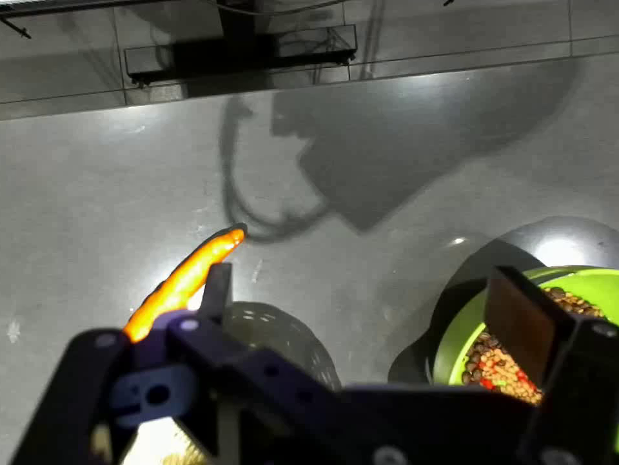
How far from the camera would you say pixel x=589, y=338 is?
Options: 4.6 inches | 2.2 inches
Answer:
4.6 inches
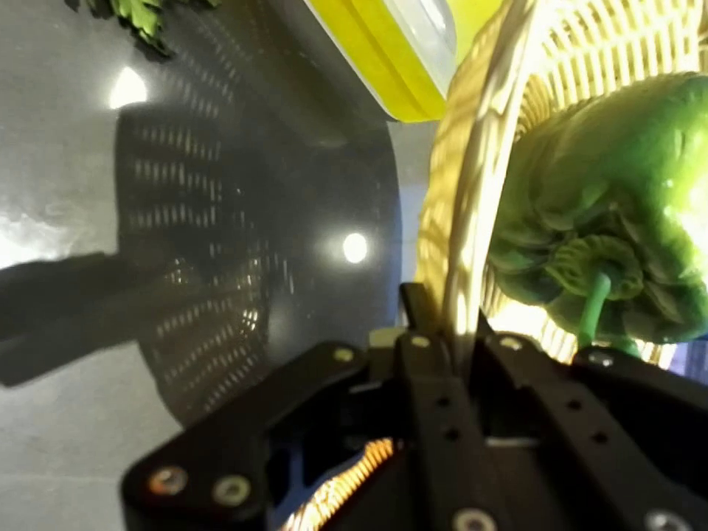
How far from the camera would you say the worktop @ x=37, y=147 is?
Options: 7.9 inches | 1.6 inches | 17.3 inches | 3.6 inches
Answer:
7.9 inches
